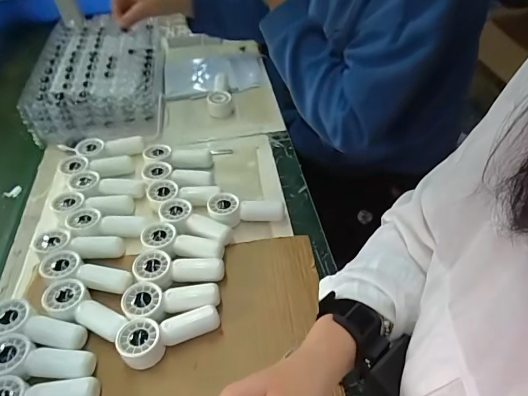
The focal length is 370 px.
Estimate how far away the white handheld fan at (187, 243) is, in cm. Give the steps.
Endpoints: (142, 230), (222, 258)
Physical span ~ 11.7 cm
Span in pixels = sqrt((222 - 142)**2 + (258 - 230)**2) = 85 px
Depth = focal length * physical span / span in pixels = 370 * 11.7 / 85 = 50.9 cm
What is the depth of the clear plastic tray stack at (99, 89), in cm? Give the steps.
Endpoints: (20, 95), (163, 95)
Physical span ~ 30.7 cm
Span in pixels = 163 - 20 = 143 px
Depth = focal length * physical span / span in pixels = 370 * 30.7 / 143 = 79.4 cm
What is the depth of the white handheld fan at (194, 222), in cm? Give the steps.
Endpoints: (162, 203), (227, 244)
Physical span ~ 11.0 cm
Span in pixels = sqrt((227 - 162)**2 + (244 - 203)**2) = 77 px
Depth = focal length * physical span / span in pixels = 370 * 11.0 / 77 = 52.9 cm
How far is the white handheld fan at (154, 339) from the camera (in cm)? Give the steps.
Endpoints: (122, 361), (214, 306)
Physical span ~ 12.1 cm
Span in pixels = sqrt((214 - 122)**2 + (361 - 306)**2) = 107 px
Depth = focal length * physical span / span in pixels = 370 * 12.1 / 107 = 41.8 cm
